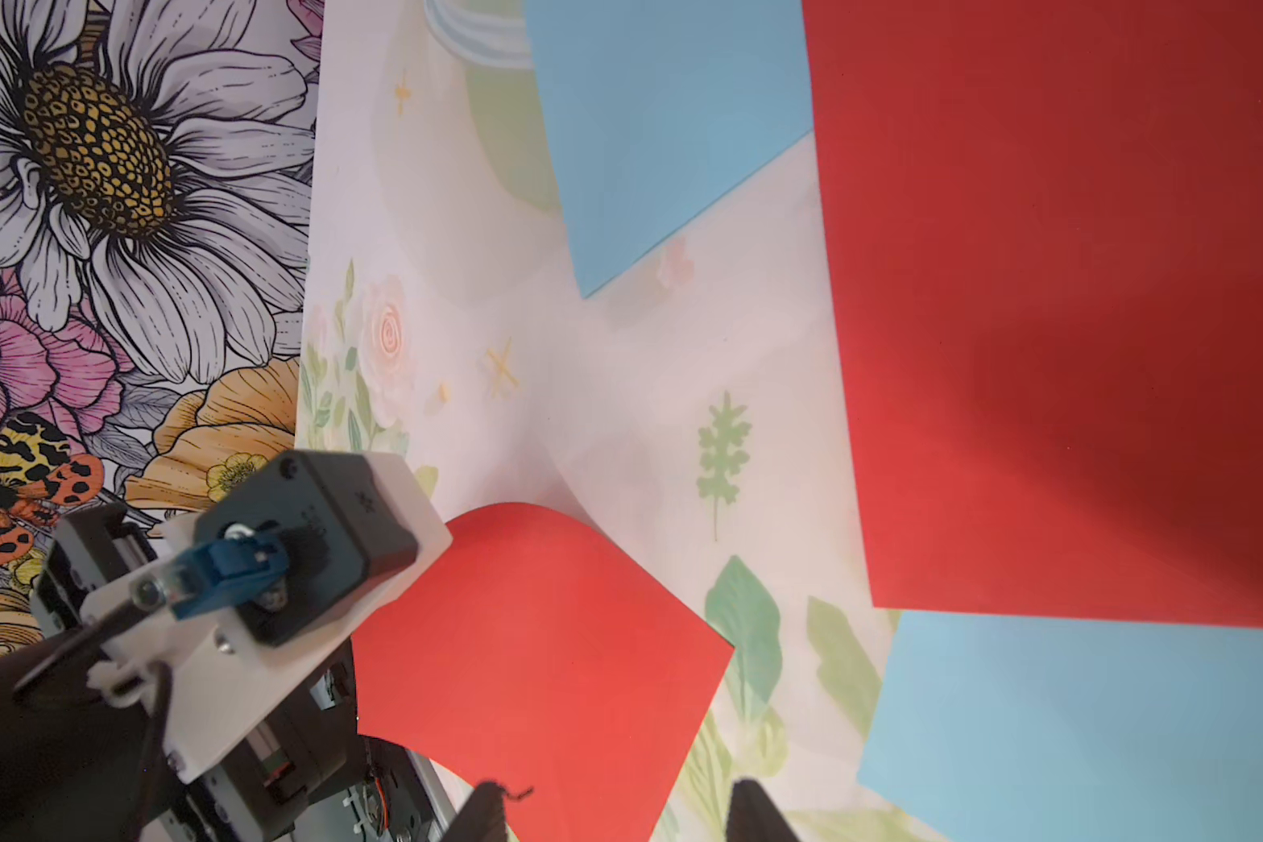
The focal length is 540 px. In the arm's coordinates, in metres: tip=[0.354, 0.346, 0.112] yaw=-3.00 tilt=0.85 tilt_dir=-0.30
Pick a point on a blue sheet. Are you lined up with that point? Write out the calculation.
Blue sheet: pixel (1154, 781)
Spot straight below the gripper: (861, 635)
Error right in the picture ≈ 0.066 m
Error up in the picture ≈ -0.012 m
Picture right, in the arm's axes = (cos(yaw), sin(yaw)) = (cos(-3.00), sin(-3.00)) = (-0.990, -0.141)
Picture up, in the arm's axes = (-sin(yaw), cos(yaw)) = (0.141, -0.990)
Move = error right × picture right + error up × picture up = 0.066 × (-0.990, -0.141) + (-0.012) × (0.141, -0.990) = (-0.067, 0.003) m
Target = tip + move = (0.354, 0.346) + (-0.067, 0.003) = (0.287, 0.349) m
Length of the move = √((-0.067)² + 0.003²) = 0.067 m
Lined up (within 0.02 m)? 0.067 ≥ 0.02, so no
